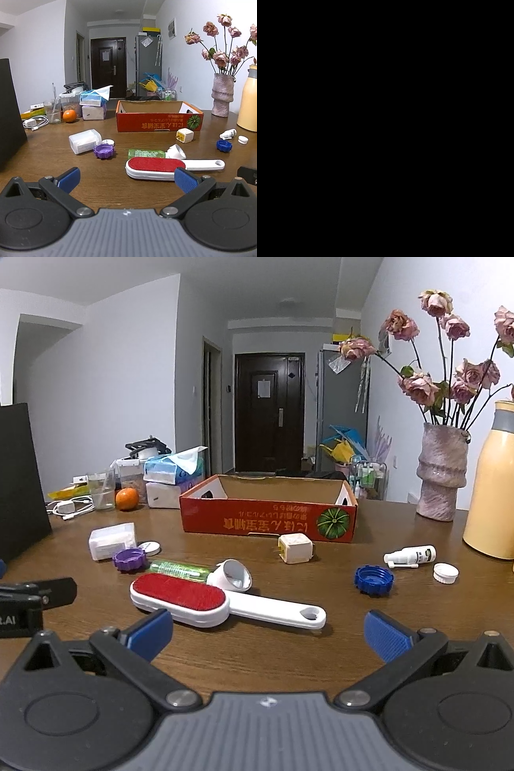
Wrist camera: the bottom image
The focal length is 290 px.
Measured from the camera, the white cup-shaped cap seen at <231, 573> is 355 millimetres away.
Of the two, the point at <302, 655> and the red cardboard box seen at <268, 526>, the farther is the red cardboard box seen at <268, 526>.
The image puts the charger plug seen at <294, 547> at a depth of 436 millimetres.
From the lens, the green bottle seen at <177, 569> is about 371 millimetres away.
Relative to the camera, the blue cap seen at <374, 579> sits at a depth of 356 millimetres.
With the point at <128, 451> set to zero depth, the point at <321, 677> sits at -2780 millimetres.
